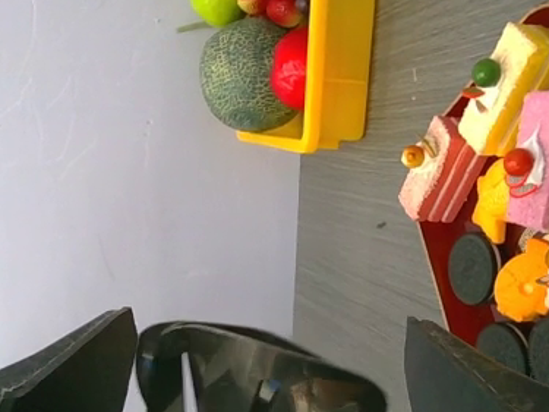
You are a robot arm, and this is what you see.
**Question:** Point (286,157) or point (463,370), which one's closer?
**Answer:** Should be point (463,370).

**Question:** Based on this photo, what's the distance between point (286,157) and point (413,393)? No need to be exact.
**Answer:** Somewhere around 64cm.

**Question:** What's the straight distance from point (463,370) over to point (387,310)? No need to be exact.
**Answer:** About 39cm.

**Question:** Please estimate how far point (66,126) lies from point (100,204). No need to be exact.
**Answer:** About 10cm apart.

